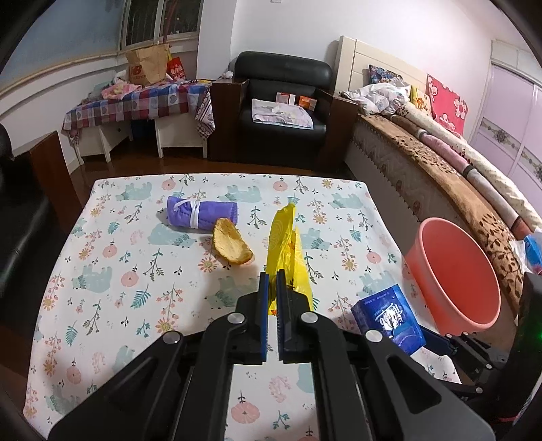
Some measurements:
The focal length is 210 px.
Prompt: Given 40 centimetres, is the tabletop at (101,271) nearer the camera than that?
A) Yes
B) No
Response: A

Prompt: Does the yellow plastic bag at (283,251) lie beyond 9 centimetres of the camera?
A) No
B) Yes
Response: B

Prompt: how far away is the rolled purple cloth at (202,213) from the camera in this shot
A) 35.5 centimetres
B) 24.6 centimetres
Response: B

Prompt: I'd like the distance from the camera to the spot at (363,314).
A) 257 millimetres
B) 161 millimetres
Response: B

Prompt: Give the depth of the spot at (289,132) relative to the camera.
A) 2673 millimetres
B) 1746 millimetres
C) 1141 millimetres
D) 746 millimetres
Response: C

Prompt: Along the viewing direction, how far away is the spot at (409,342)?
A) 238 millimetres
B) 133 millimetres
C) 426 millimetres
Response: B

